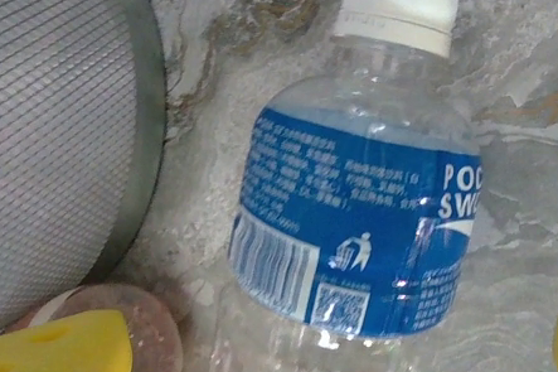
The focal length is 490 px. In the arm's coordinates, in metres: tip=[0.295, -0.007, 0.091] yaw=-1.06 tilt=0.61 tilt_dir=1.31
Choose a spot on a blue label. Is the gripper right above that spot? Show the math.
Blue label: pixel (360, 221)
Where the gripper would land: (379, 299)
Offset right in the picture ~ -0.003 m
Offset up in the picture ~ 0.017 m
Picture right, in the arm's axes = (cos(yaw), sin(yaw)) = (cos(-1.06), sin(-1.06)) = (0.489, -0.872)
Picture up, in the arm's axes = (-sin(yaw), cos(yaw)) = (0.872, 0.489)
Move = offset right * picture right + offset up * picture up = -0.003 * (0.489, -0.872) + 0.017 * (0.872, 0.489) = (0.013, 0.011) m
Target = tip + move = (0.295, -0.007) + (0.013, 0.011) = (0.308, 0.004) m
Length of the move = sqrt(0.013**2 + 0.011**2) = 0.017 m
Lined up (within 0.02 m)? 0.017 < 0.02, so yes
